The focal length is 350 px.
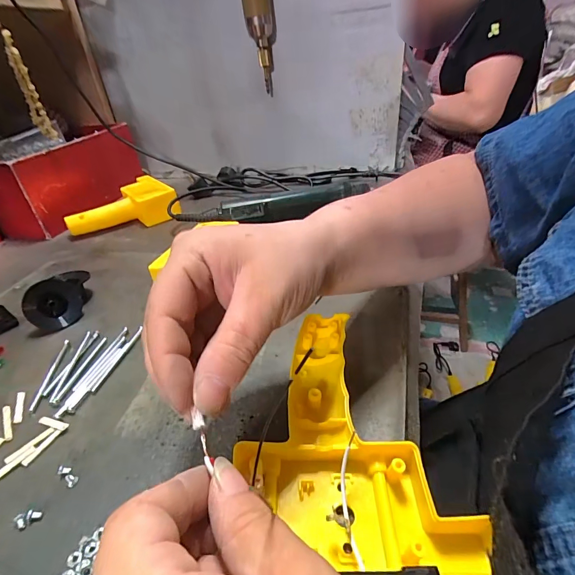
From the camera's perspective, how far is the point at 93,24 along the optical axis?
0.62 meters

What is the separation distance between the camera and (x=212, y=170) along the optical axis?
762 millimetres

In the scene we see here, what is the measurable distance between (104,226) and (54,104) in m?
0.32

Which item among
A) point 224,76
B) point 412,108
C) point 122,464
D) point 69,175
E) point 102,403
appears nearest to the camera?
point 122,464

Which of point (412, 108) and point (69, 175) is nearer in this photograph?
point (69, 175)

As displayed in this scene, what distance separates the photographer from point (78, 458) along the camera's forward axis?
0.23m

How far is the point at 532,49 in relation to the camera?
87.7 cm

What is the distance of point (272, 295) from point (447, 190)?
0.635 feet

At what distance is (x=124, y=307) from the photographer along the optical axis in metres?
0.37

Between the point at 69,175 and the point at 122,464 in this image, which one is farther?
the point at 69,175

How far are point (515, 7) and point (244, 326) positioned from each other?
1156 mm

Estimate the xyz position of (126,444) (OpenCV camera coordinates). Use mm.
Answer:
(-106, 104, 233)

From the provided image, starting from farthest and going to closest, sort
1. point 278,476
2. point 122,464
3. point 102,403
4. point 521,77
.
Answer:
point 521,77 > point 102,403 > point 122,464 > point 278,476

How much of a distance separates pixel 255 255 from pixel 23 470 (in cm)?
21.2

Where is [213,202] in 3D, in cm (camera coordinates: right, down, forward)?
(-13.4, -15.6, 64.4)

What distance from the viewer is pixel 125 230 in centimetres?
54.2

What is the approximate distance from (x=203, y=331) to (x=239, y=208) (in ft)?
1.01

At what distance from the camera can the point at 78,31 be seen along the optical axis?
0.61 metres

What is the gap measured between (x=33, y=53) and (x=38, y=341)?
1.758 ft

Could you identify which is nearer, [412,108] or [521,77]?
[412,108]

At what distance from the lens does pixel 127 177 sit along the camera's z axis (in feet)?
2.13

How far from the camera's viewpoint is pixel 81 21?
622mm

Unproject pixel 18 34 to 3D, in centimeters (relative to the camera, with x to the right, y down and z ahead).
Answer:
(-42.8, -40.2, 56.2)
